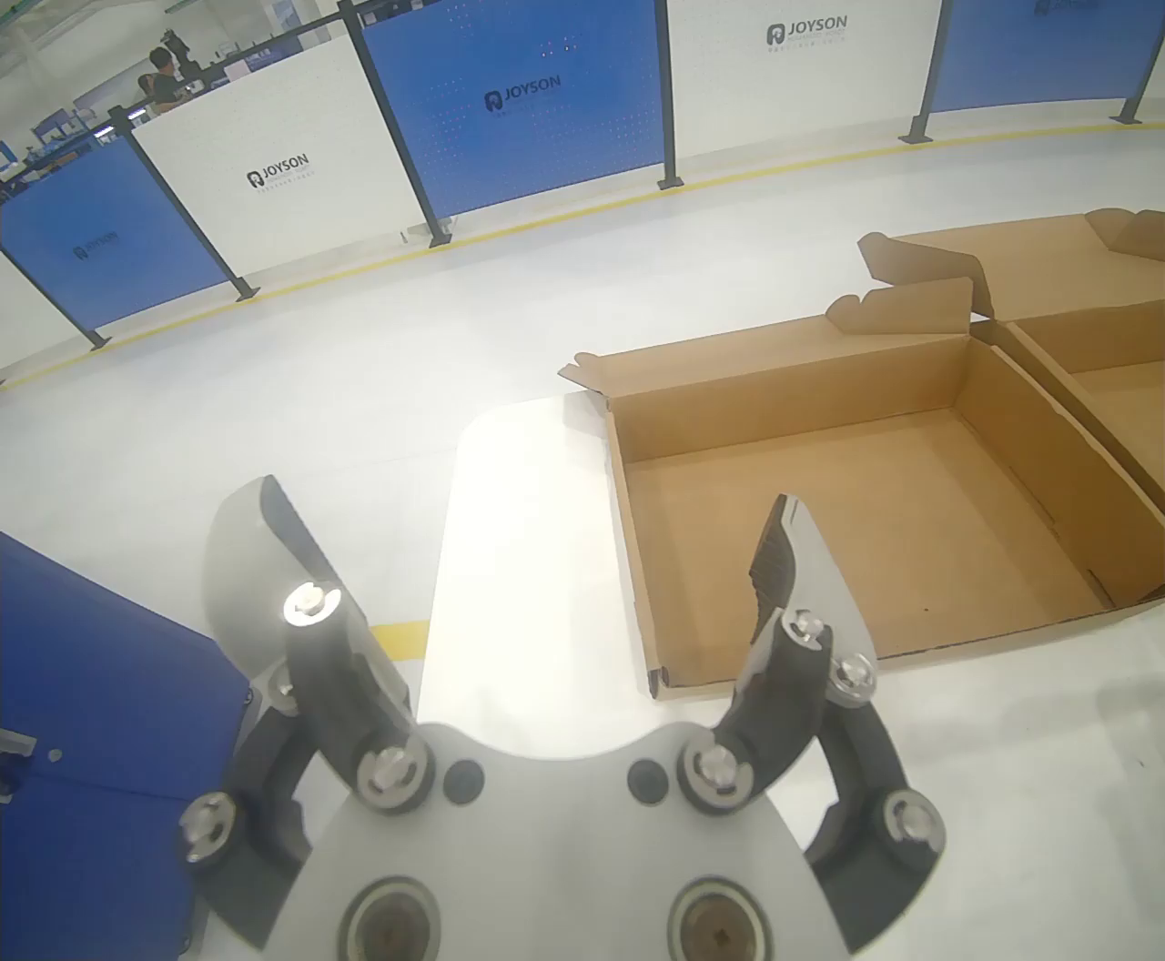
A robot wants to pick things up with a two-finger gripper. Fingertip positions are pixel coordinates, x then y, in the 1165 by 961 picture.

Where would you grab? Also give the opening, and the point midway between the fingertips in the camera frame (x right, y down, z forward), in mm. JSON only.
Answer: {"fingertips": [[611, 541], [649, 533]], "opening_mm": 29, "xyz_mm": [48, 42, 319]}

